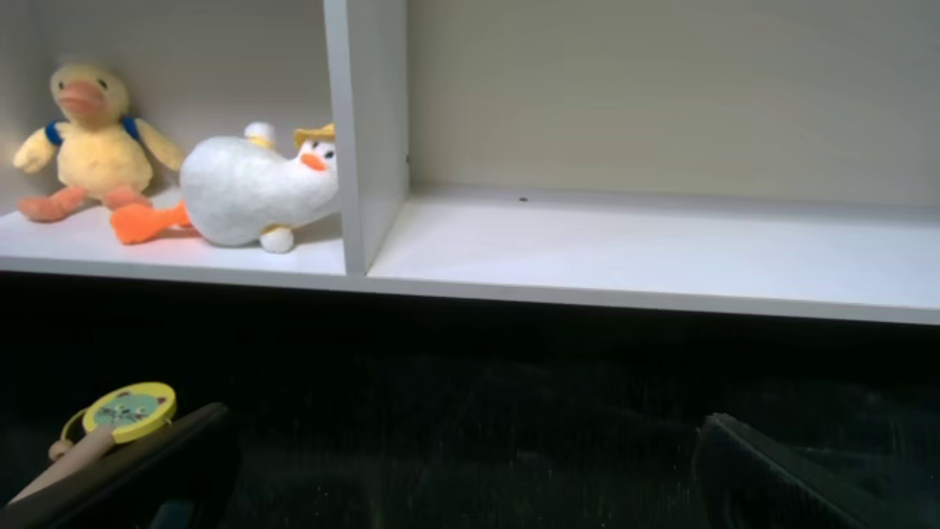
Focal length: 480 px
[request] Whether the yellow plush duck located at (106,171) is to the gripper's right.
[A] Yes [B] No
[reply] B
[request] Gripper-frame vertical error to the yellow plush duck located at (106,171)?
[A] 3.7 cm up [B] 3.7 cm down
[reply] B
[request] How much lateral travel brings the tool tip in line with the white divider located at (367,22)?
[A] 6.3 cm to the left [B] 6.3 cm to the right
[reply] A
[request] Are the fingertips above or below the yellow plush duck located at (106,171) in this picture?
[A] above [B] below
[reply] B
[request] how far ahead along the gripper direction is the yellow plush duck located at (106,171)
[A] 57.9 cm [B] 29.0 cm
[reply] B
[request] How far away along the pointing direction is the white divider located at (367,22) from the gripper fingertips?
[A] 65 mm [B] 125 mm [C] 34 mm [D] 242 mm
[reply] D
